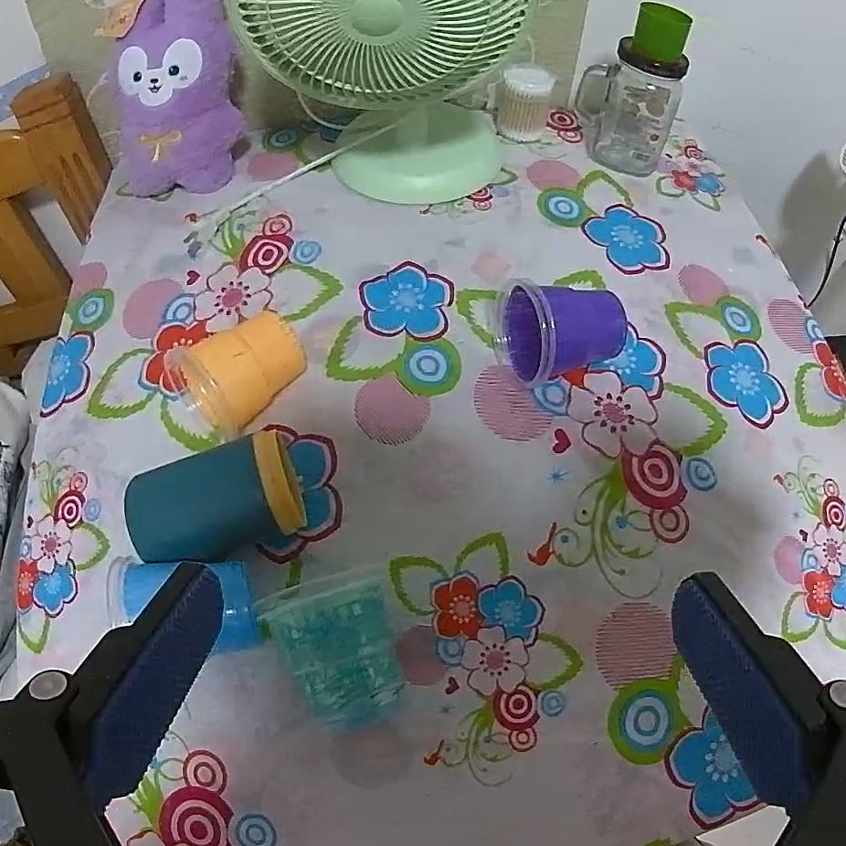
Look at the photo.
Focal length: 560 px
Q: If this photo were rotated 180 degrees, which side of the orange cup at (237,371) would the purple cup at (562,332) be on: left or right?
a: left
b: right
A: a
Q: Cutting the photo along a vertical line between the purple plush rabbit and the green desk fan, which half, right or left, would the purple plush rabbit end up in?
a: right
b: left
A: b
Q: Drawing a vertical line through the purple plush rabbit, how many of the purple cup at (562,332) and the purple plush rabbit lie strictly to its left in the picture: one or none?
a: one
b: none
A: b
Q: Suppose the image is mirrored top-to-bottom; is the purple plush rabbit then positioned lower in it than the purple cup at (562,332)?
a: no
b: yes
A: b
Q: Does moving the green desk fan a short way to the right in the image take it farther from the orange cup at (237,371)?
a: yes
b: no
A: a
